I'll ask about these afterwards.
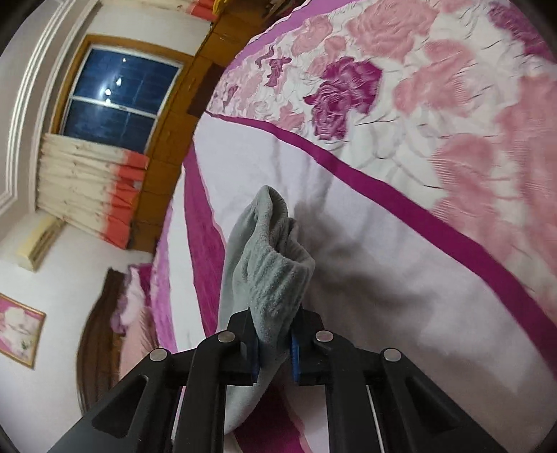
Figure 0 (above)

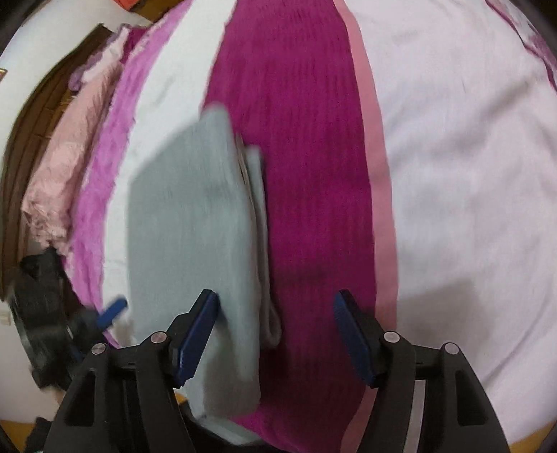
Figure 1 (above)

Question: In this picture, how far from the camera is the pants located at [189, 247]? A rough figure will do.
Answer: About 144 mm from the camera.

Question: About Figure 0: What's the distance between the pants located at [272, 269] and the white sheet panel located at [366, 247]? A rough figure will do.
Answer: Around 79 mm, point to point.

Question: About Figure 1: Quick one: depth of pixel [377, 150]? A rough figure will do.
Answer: Close to 109 mm.

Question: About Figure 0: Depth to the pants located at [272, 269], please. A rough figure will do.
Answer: It's about 89 mm away.

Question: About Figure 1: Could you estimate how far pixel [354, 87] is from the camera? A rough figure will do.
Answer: About 120 mm from the camera.

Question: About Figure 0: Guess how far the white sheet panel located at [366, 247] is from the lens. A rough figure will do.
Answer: Approximately 140 mm.

